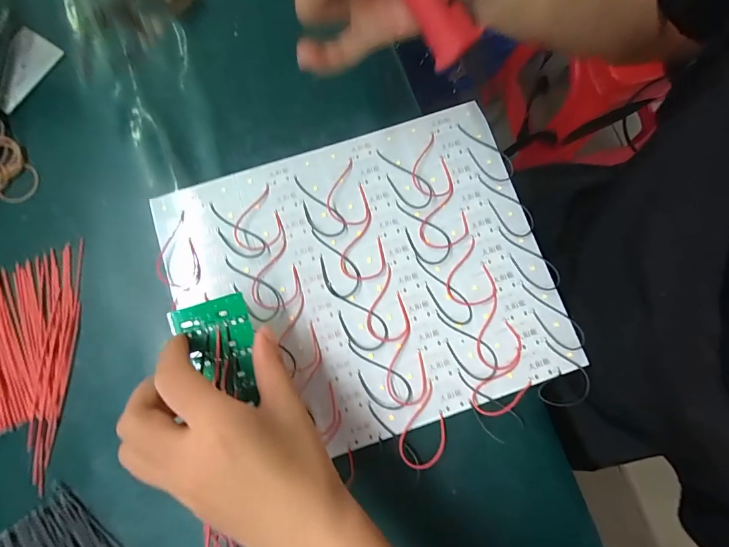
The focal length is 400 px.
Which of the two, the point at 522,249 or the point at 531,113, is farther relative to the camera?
the point at 531,113

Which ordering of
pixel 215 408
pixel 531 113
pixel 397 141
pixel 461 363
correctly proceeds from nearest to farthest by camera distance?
1. pixel 215 408
2. pixel 461 363
3. pixel 397 141
4. pixel 531 113

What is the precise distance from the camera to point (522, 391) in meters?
0.291

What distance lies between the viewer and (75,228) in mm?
312

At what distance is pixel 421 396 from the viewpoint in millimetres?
290

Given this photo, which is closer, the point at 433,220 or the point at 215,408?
the point at 215,408

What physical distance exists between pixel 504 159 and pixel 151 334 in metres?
0.310

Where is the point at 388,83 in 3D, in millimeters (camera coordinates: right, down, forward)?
(23, -180, 375)

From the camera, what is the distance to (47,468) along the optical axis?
27.6cm

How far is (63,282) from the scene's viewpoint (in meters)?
0.306

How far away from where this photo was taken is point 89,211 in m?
0.315

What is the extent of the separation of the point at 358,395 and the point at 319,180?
171mm

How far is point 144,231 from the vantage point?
31.9cm

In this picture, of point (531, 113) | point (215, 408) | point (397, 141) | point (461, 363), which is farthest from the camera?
point (531, 113)

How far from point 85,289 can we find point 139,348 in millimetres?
63

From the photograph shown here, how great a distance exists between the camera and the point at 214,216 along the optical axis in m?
0.314

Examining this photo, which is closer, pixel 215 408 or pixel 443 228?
pixel 215 408

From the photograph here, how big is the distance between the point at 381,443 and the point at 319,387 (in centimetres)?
6.0

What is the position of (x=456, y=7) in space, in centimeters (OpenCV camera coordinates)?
(5.2, -15.0, 22.4)

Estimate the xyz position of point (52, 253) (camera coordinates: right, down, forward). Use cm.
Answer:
(-24.2, -1.5, 30.7)

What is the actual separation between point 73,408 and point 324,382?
7.13 inches

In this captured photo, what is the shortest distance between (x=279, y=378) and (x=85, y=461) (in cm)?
17.2

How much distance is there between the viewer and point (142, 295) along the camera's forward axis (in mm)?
312
